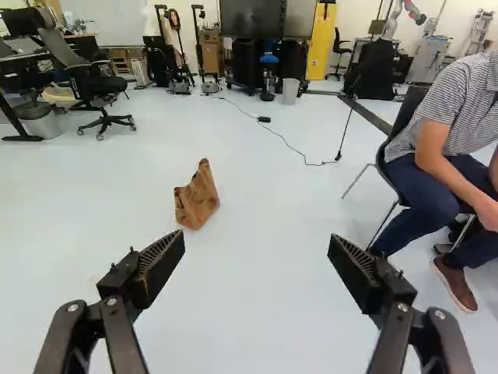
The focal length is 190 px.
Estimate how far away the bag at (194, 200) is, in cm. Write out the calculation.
Real size ≈ 38.7 cm
Endpoints: (176, 221), (213, 179)
Size in the image = sqrt((213 - 176)^2 + (221 - 179)^2) = 56 px
Distance from the camera = focal length * real size / size in the image = 190 * 38.7 / 56 = 131.3 cm
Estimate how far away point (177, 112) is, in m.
3.109
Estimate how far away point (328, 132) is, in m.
2.587
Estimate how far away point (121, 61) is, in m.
5.823
